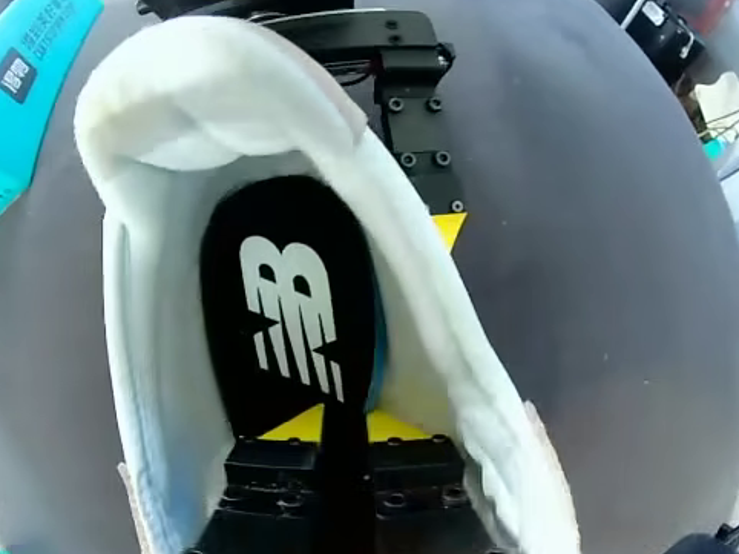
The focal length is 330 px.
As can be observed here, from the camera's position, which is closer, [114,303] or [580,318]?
[114,303]

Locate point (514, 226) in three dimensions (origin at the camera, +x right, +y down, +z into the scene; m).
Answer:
(0.073, -0.025, 0.151)

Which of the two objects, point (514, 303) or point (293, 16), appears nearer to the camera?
point (293, 16)

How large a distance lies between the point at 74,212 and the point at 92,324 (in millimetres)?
87

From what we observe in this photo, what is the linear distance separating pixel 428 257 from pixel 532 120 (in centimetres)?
16.1

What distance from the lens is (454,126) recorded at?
16.2 centimetres

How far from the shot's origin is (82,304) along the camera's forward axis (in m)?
0.141

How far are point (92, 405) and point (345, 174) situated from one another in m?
0.198

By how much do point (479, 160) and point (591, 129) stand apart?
10.2 cm

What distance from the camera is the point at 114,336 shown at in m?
0.059

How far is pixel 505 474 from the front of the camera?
2.68 inches

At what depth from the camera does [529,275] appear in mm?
146

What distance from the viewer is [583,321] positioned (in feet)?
0.465

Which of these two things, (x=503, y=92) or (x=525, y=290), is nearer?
(x=525, y=290)

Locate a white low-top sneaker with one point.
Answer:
[465, 352]

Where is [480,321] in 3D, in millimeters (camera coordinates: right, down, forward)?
(51, 20, 142)

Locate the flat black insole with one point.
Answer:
(296, 298)

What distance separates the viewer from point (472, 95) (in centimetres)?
16.7

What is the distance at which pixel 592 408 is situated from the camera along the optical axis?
0.133 m
